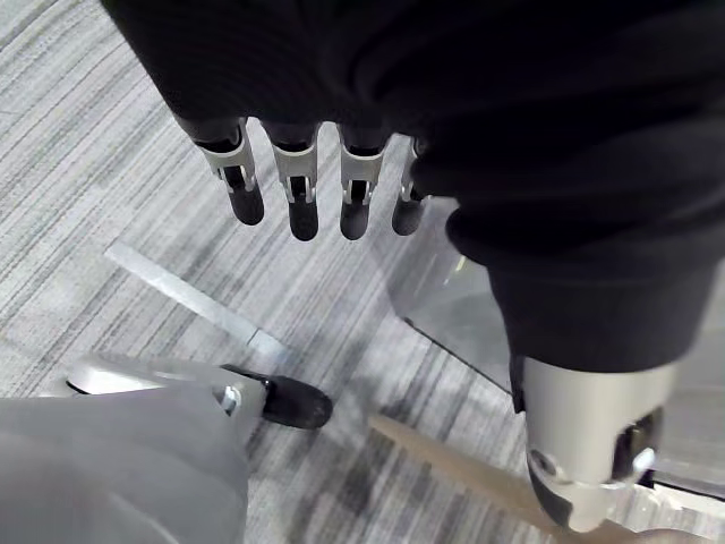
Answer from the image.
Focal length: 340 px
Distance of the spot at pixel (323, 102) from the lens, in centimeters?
7.1 centimeters
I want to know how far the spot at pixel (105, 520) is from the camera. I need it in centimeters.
12.4 centimeters
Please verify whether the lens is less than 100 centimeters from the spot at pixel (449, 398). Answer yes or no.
yes
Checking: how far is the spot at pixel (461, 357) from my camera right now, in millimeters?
590 millimeters
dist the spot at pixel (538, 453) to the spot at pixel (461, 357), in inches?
19.6 inches
